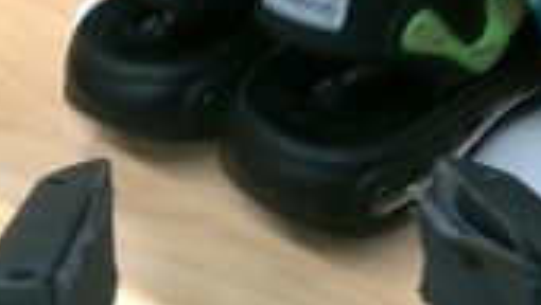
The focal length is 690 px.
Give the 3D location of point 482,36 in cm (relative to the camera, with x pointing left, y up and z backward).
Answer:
(-6.3, 3.5, -21.5)

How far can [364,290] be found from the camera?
224mm

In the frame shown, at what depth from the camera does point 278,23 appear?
0.205 meters

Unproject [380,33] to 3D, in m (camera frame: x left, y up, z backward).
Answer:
(-0.030, 0.033, -0.197)

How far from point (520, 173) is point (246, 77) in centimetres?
9.7

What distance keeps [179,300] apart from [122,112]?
2.64 inches

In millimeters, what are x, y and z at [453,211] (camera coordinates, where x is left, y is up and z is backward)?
(-24, -8, -96)

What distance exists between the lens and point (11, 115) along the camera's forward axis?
28.9 centimetres

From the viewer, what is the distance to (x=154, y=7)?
247 mm

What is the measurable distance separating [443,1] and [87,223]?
5.82 inches

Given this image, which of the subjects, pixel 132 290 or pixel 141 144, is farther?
pixel 141 144

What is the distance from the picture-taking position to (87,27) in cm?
25.2

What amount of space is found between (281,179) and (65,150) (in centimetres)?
10.8

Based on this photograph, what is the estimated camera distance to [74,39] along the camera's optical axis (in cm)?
25.1

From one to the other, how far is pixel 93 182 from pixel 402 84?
0.486ft

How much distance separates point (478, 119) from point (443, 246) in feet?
0.471

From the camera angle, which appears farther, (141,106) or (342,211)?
(141,106)

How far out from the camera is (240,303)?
0.223m

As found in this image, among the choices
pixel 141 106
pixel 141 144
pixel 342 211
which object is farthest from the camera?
pixel 141 144

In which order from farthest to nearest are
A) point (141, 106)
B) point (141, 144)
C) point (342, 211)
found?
point (141, 144)
point (141, 106)
point (342, 211)

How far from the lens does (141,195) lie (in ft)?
0.838

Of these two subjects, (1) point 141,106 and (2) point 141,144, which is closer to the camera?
(1) point 141,106

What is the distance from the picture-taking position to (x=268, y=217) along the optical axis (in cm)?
24.6
